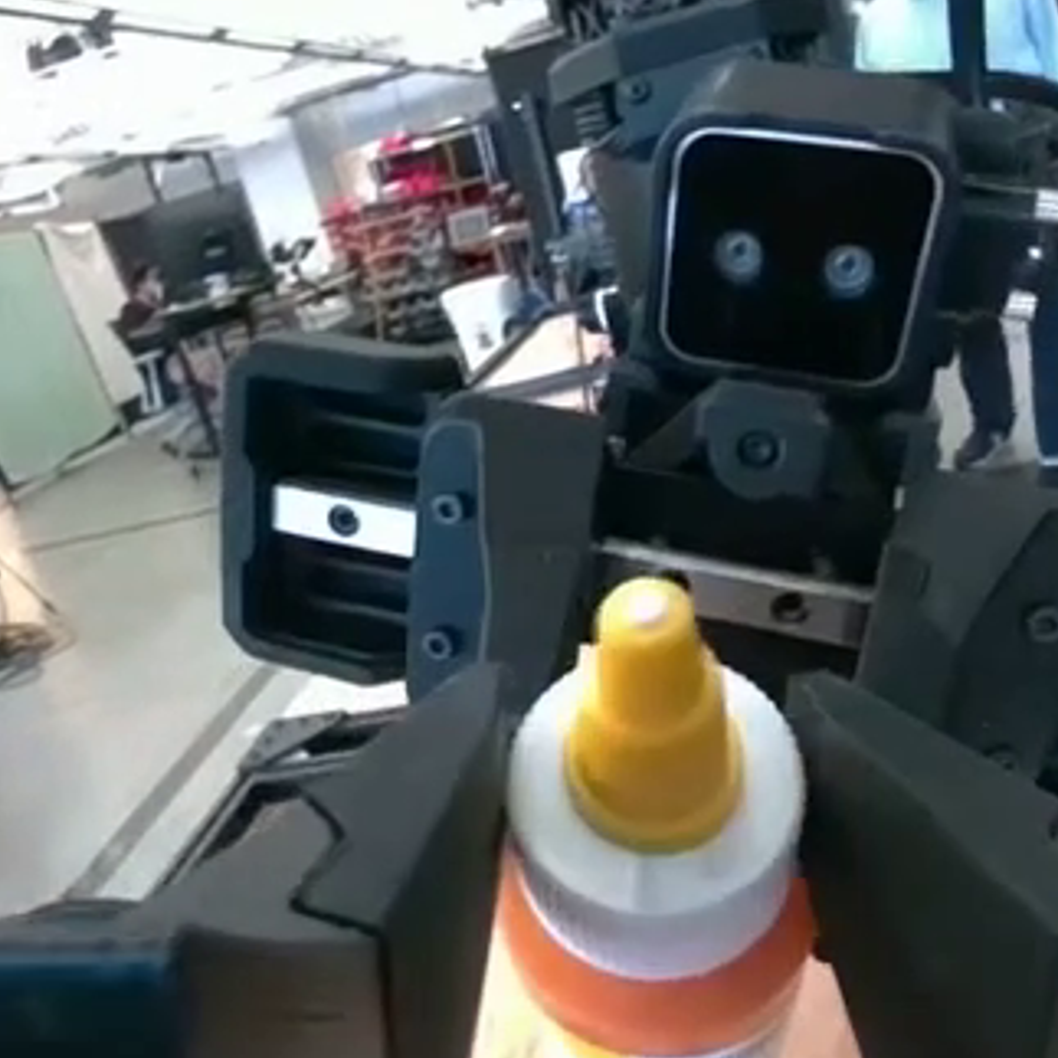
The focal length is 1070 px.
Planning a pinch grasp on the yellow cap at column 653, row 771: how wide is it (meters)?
0.012 meters

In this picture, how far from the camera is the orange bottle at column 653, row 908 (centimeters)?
8.6 centimeters

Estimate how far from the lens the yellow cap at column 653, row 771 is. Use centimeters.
8.5 centimeters

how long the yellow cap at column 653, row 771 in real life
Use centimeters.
2.3 centimeters

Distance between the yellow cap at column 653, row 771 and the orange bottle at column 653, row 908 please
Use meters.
0.012 meters

